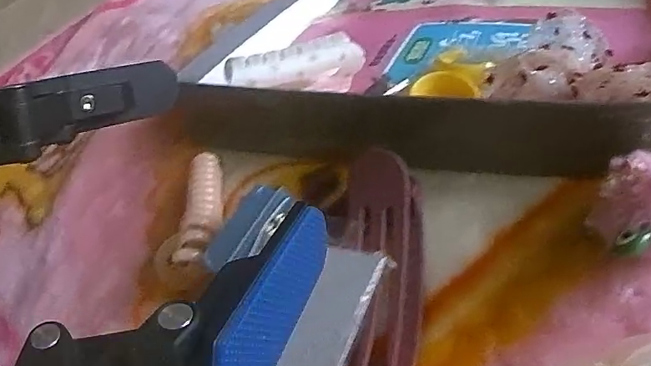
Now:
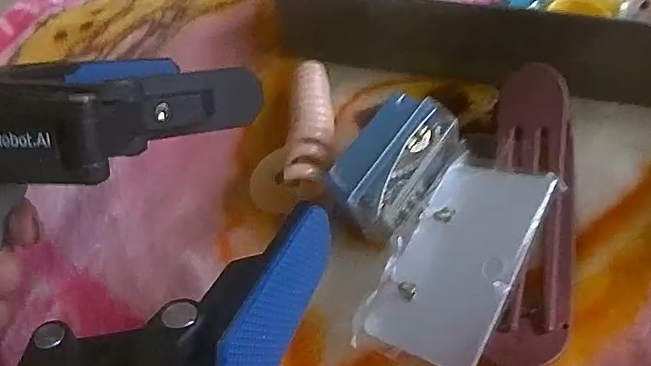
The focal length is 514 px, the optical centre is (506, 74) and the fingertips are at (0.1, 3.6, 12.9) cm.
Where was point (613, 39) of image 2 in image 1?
[459, 117]
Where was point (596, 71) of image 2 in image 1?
[450, 146]
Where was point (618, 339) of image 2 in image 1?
out of view
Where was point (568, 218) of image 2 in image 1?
[416, 288]
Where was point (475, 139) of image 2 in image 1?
[331, 220]
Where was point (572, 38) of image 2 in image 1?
[424, 118]
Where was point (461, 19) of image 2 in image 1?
[329, 106]
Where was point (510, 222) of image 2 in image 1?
[348, 296]
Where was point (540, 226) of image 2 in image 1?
[374, 299]
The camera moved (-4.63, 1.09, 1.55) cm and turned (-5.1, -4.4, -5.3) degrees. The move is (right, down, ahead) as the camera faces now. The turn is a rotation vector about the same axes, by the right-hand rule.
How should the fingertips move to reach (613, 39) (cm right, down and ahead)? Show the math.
Same point in image 1: (459, 117)
Lens distortion: small
Without the rotation = (459, 117) rotated by (5.1, 4.4, 5.3) degrees = (497, 68)
Parallax in x = 497 - 613 = -116 px
Pixels from centre = 497 - 506 = -9 px
Depth = (focal length * move right - pixels from centre * move ahead) / parallax = (514 * (-4.63) - (-9) * 1.55) / (-116) = (-2379.82 - (-13.95)) / (-116) = -2365.87 / (-116) = 20.4 cm
Right of the camera = (x - centre x) * depth / focal length = (613 - 506) * 20.4 / 514 = 4.2 cm
Down from the camera = (y - centre y) * depth / focal length = (39 - 74) * 20.4 / 514 = -1.4 cm
Offset = (right, down, depth) - fingertips = (4.2, -1.4, 20.4) - (0.1, 3.6, 12.9) = (4.1, -5.0, 7.5) cm
If I closed now, would that point be between the fingertips? no
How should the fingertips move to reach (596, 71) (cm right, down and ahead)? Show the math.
Same point in image 1: (450, 146)
Lens distortion: small
Without the rotation = (450, 146) rotated by (5.1, 4.4, 5.3) degrees = (486, 96)
Parallax in x = 486 - 596 = -110 px
Pixels from centre = 486 - 506 = -20 px
Depth = (focal length * move right - pixels from centre * move ahead) / parallax = (514 * (-4.63) - (-20) * 1.55) / (-110) = (-2379.82 - (-31)) / (-110) = -2348.82 / (-110) = 21.4 cm
Right of the camera = (x - centre x) * depth / focal length = (596 - 506) * 21.4 / 514 = 3.7 cm
Down from the camera = (y - centre y) * depth / focal length = (71 - 74) * 21.4 / 514 = -0.1 cm
Offset = (right, down, depth) - fingertips = (3.7, -0.1, 21.4) - (0.1, 3.6, 12.9) = (3.6, -3.7, 8.5) cm
If I closed now, would that point be between the fingertips? no
